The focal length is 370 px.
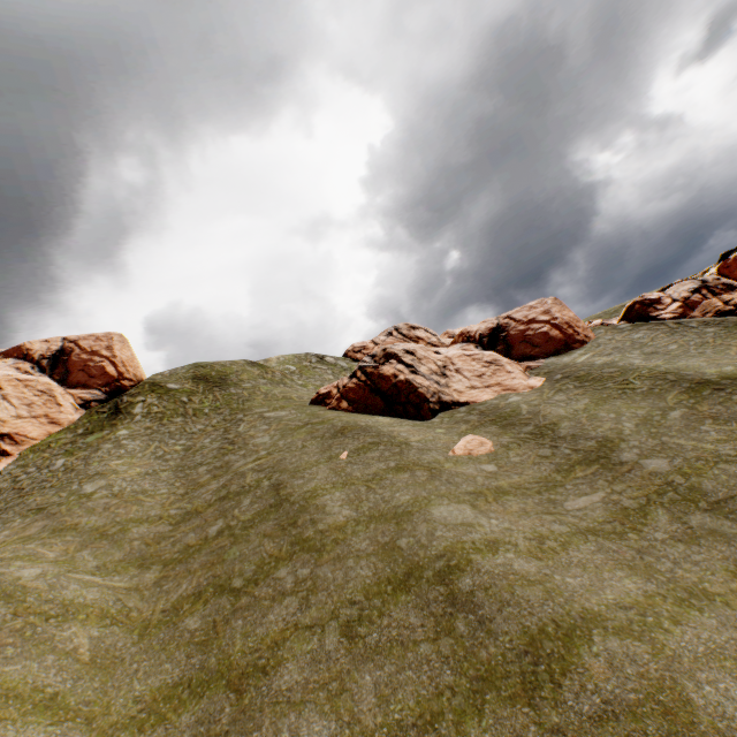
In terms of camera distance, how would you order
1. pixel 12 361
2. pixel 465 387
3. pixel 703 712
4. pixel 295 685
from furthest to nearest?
pixel 12 361 > pixel 465 387 > pixel 295 685 > pixel 703 712

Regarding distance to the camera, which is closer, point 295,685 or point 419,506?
point 295,685

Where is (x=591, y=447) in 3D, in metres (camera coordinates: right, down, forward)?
(10.36, 3.67, 17.12)

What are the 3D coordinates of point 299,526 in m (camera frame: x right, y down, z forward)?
(-2.77, 6.41, 14.91)

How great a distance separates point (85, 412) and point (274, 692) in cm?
3766

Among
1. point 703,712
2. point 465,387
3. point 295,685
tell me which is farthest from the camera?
point 465,387

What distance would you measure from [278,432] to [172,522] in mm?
9535

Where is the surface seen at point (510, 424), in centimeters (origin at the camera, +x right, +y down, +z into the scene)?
(837, 329, 2169)

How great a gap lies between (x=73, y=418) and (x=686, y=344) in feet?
166

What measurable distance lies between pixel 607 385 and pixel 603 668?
18018mm

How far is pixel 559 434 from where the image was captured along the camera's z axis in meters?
19.0

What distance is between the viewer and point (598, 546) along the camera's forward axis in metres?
11.9

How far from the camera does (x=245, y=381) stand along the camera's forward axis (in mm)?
40625

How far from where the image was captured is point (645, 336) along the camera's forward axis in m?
27.3

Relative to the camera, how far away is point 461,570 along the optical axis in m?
11.1

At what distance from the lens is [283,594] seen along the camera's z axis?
12070mm

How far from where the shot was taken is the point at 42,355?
39000 millimetres

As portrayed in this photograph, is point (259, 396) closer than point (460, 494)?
No

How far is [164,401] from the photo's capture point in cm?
3591

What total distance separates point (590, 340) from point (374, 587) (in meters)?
28.3

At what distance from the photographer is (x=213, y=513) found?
18.3 m

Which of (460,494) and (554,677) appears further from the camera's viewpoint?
(460,494)

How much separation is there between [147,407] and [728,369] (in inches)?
1693
